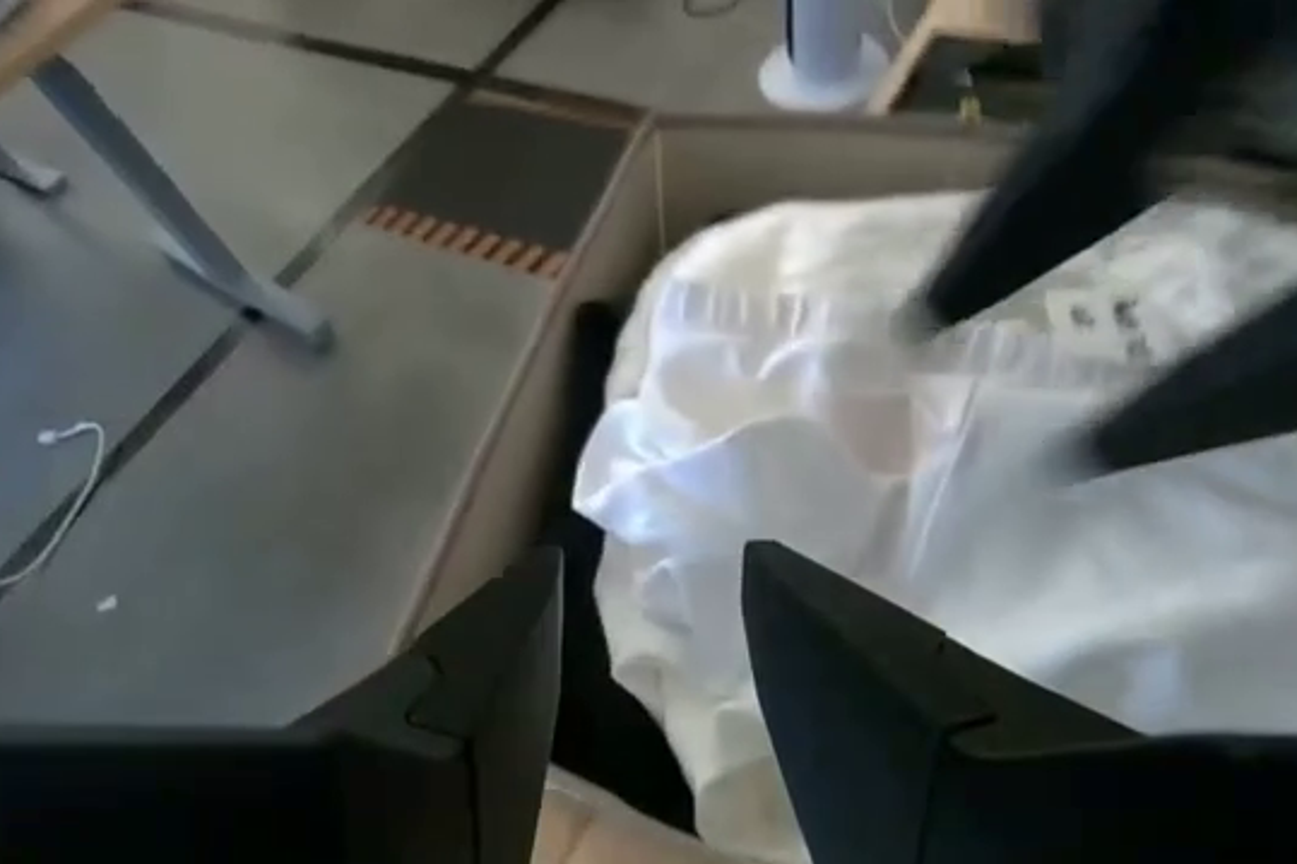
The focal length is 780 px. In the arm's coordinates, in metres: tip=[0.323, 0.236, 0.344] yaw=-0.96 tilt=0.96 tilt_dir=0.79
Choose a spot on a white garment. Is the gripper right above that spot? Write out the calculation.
White garment: pixel (824, 441)
Spot straight below the gripper: (747, 772)
Gap right in the image ≈ 0.037 m
Gap up in the image ≈ 0.091 m
Image right, in the arm's axes = (cos(yaw), sin(yaw)) = (cos(-0.96), sin(-0.96)) = (0.574, -0.819)
Image up, in the arm's axes = (-sin(yaw), cos(yaw)) = (0.819, 0.574)
Move = gap right × image right + gap up × image up = 0.037 × (0.574, -0.819) + 0.091 × (0.819, 0.574) = (0.096, 0.022) m
Target = tip + move = (0.323, 0.236) + (0.096, 0.022) = (0.419, 0.258) m
Distance to move = √(0.096² + 0.022²) = 0.098 m
Lined up (within 0.02 m)? 0.098 ≥ 0.02, so no
